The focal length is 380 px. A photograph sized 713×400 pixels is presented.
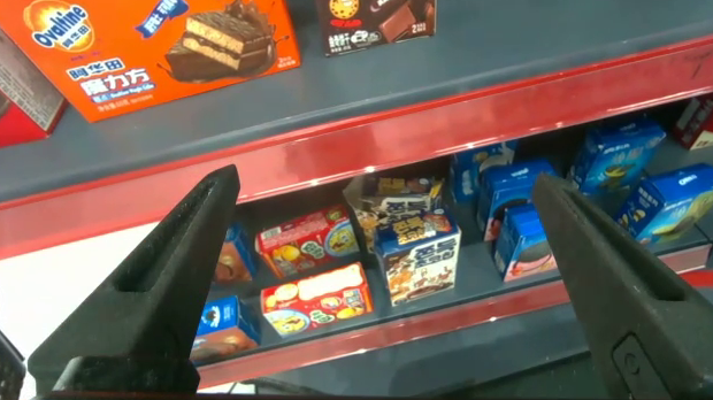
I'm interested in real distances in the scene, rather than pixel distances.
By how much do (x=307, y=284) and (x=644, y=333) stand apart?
513 millimetres

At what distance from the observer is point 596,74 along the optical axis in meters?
0.275

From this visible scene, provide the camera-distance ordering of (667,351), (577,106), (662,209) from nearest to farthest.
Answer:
(667,351) → (577,106) → (662,209)

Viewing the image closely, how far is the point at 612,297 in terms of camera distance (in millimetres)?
87

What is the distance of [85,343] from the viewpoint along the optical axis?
0.215 feet

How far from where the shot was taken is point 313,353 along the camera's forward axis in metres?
0.613

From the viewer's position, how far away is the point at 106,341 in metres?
0.066

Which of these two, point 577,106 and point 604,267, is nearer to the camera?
point 604,267

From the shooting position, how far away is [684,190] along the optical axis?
516mm

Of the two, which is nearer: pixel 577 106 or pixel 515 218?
pixel 577 106

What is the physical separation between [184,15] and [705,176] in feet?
2.209

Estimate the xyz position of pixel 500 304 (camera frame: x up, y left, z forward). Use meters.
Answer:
(-0.168, -0.232, 0.602)

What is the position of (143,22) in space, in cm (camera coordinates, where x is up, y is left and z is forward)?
(14.0, 16.8, 29.2)

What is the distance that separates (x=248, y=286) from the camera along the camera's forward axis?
0.657 metres

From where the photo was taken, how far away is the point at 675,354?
2.71 inches

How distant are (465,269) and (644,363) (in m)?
0.565

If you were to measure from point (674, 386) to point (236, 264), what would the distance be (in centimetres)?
63.6
